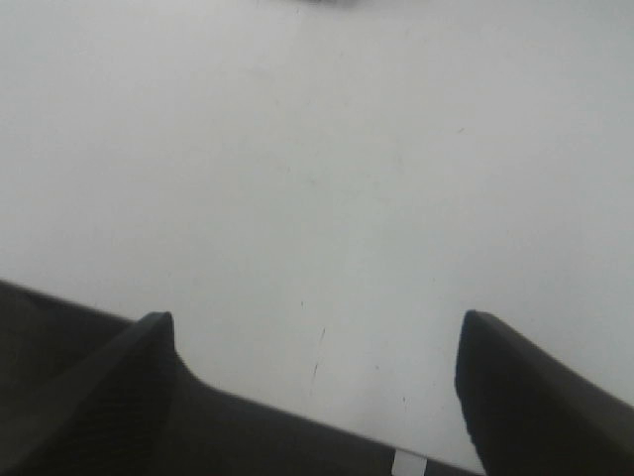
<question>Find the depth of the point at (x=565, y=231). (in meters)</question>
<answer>0.386 meters</answer>
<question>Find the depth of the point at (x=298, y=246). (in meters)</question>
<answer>0.373 meters</answer>
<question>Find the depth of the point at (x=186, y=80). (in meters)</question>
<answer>0.433 meters</answer>
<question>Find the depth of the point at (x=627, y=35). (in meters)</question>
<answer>0.475 meters</answer>
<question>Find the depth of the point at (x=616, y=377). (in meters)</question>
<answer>0.340 meters</answer>
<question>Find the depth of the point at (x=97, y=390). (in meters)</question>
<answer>0.081 meters</answer>
